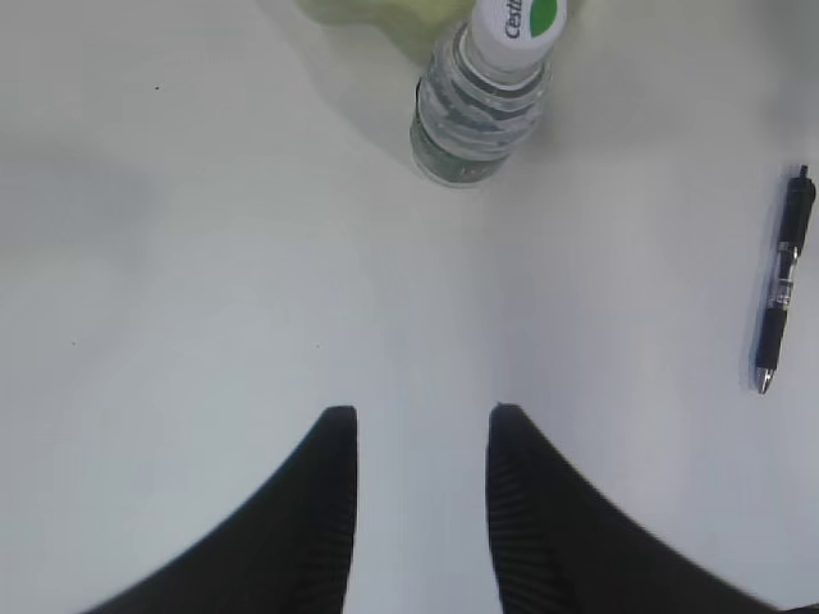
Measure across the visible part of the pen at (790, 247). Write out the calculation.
True span ~ 14.7 cm
Opposite edges: (763, 393), (806, 166)
Span in pixels = sqrt((806 - 763)**2 + (393 - 166)**2) = 231 px
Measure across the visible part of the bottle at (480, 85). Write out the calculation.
True span ~ 5.6 cm
Opposite edges: (425, 72), (544, 102)
Span in pixels = sqrt((544 - 425)**2 + (102 - 72)**2) = 123 px
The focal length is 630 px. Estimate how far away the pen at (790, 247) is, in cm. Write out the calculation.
Depth = focal length * true span / span in pixels = 630 * 14.7 / 231 = 40.1 cm
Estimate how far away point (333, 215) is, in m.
0.39
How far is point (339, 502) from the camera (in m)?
0.10
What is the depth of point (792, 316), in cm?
40.2
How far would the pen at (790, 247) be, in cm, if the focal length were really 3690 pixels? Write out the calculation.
Depth = focal length * true span / span in pixels = 3690 * 14.7 / 231 = 234.8 cm
